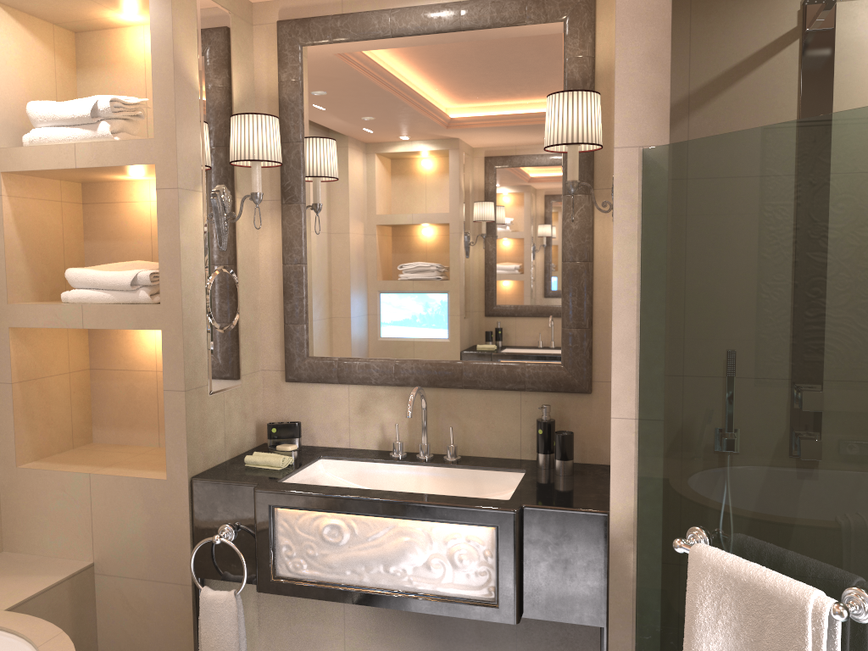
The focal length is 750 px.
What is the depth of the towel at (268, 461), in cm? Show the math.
Edges: (244, 458), (293, 463)
True size ≈ 16.8 cm
Size in the image = √((293 − 244)² + (463 − 458)²) = 49 px
Distance = focal length × true size / size in the image = 750 × 16.8 / 49 = 257.1 cm
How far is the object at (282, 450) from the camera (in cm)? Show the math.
Edges: (269, 444), (298, 452)
True size ≈ 10.8 cm
Size in the image = √((298 − 269)² + (452 − 444)²) = 30 px
Distance = focal length × true size / size in the image = 750 × 10.8 / 30 = 270.0 cm
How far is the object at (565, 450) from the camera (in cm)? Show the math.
Edges: (564, 430), (564, 476)
True size ≈ 14.8 cm
Size in the image = 476 − 430 = 46 px
Distance = focal length × true size / size in the image = 750 × 14.8 / 46 = 241.3 cm
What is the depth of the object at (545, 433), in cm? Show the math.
Edges: (545, 404), (545, 469)
True size ≈ 21.9 cm
Size in the image = 469 − 404 = 65 px
Distance = focal length × true size / size in the image = 750 × 21.9 / 65 = 252.7 cm
